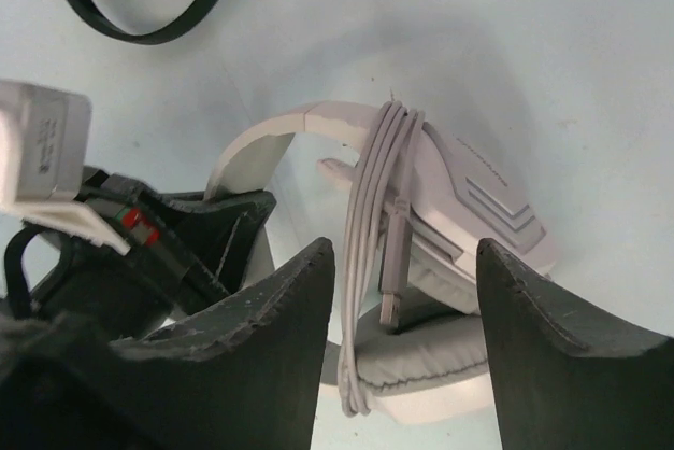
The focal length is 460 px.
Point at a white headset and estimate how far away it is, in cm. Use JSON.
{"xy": [410, 371], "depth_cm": 22.3}
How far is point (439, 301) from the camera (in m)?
0.235
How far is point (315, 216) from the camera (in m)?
0.366
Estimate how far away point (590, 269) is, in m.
0.313
